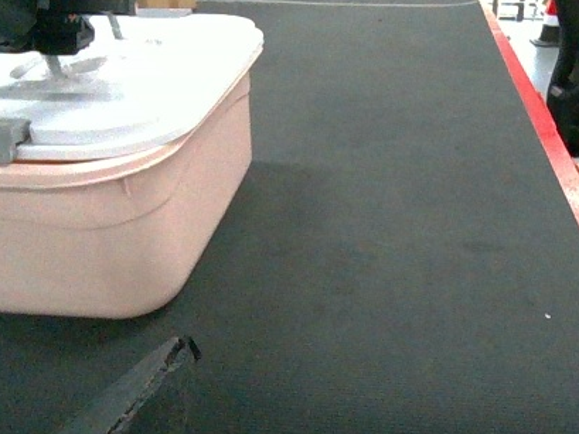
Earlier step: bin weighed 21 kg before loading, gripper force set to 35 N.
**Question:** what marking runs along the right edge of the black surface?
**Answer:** a red stripe

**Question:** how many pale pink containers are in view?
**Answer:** There is one pale pink container.

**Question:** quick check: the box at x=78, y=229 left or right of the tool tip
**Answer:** Left.

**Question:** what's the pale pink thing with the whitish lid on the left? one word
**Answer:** Bin

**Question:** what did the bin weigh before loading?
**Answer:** 21 kg

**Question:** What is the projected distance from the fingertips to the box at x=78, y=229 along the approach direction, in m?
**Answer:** 0.233m.

